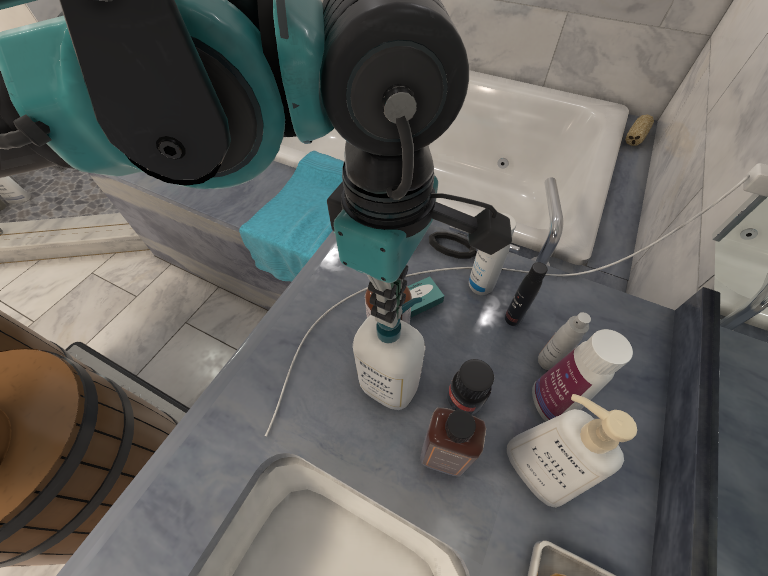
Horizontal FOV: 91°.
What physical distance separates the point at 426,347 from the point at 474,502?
23.5 cm

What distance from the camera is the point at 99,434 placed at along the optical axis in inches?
28.94

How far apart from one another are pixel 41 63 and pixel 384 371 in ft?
1.283

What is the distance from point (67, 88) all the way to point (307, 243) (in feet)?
3.211

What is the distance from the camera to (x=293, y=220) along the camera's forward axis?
1.186 meters

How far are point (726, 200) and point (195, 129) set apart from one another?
899mm

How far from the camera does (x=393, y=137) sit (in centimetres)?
19.4

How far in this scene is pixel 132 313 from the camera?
1686 millimetres

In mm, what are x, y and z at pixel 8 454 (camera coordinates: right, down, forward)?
(-657, 291, 656)

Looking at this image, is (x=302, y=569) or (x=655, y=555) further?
(x=302, y=569)

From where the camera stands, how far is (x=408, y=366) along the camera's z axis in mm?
452

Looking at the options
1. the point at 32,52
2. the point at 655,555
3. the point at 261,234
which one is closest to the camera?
the point at 32,52

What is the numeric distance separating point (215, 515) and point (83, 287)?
1.772 m

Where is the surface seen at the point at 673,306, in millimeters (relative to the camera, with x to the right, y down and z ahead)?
(562, 36, 727)

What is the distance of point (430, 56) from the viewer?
16.5 centimetres

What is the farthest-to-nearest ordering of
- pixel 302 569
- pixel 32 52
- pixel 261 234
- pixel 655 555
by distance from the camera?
pixel 261 234, pixel 302 569, pixel 655 555, pixel 32 52

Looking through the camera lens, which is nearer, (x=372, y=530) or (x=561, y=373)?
(x=561, y=373)

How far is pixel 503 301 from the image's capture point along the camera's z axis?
68.7cm

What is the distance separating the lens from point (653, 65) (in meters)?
1.359

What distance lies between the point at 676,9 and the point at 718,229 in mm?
1061

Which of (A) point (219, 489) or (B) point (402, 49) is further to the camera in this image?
(A) point (219, 489)

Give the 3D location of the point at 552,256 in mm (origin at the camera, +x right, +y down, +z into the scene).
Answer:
(492, -92, 1094)

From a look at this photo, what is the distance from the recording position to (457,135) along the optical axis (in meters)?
1.800
